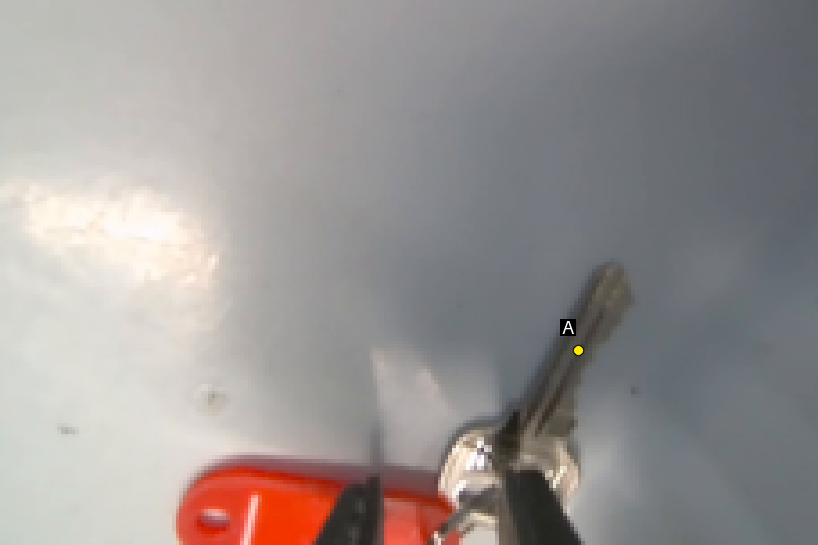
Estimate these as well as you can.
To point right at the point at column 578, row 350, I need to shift 20 millimetres to the right and 25 millimetres up.
